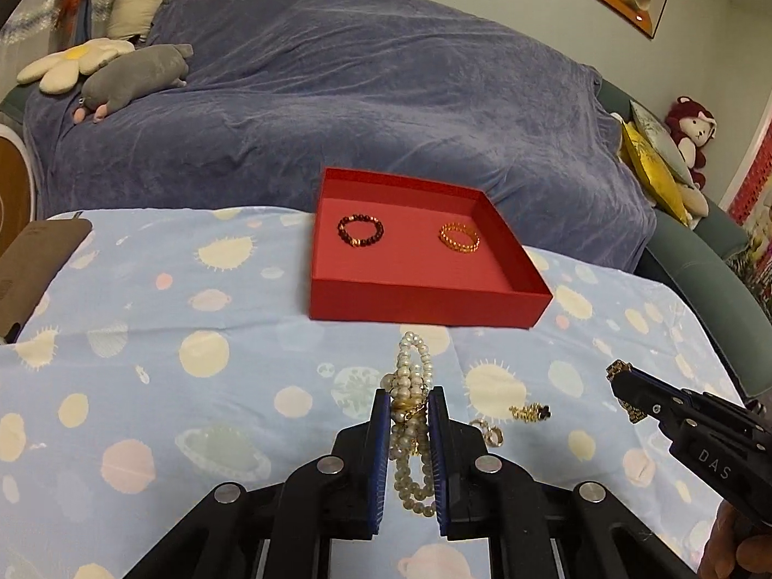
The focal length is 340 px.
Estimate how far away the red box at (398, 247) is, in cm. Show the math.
True size ≈ 25.2 cm
Endpoints: (313, 243), (526, 254)
Size in pixels = √((526 - 313)² + (254 - 243)²) = 213 px
Distance = focal length × true size / size in pixels = 340 × 25.2 / 213 = 40.2 cm
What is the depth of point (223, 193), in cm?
71.2
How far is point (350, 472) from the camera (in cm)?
7.4
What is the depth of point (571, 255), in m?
1.00
